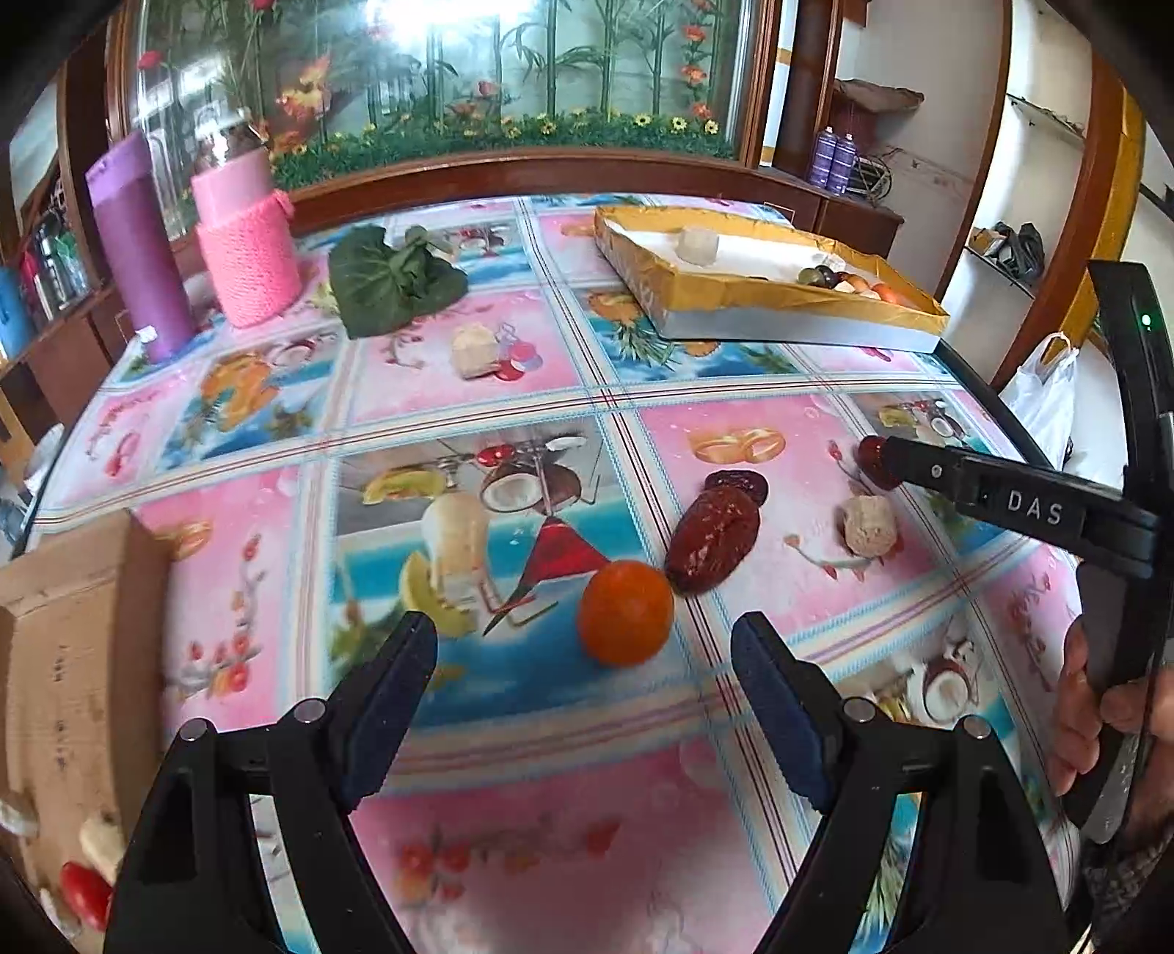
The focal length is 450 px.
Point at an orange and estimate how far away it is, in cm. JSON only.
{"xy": [625, 607], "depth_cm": 12.7}
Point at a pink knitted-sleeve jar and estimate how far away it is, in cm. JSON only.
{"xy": [250, 256], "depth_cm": 24.2}
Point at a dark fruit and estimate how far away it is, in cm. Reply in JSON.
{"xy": [748, 481], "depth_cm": 17.8}
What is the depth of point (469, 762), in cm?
11.9
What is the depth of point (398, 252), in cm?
27.0
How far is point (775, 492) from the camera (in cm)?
19.5
